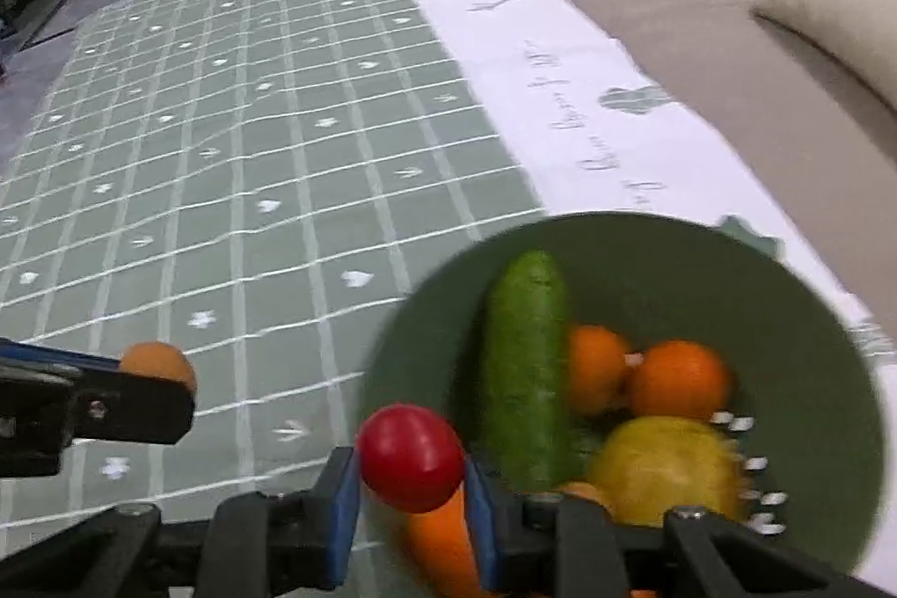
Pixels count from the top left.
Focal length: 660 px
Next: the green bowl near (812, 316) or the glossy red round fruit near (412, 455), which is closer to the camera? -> the glossy red round fruit
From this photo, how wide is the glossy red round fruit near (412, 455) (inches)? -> 0.9 inches
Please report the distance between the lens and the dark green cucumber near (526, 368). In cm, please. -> 25.3 centimetres
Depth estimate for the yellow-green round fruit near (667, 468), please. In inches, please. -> 8.6 inches
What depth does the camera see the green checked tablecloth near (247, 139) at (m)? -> 0.524 metres
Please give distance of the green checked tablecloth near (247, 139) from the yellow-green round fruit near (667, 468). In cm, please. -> 43.1 centimetres
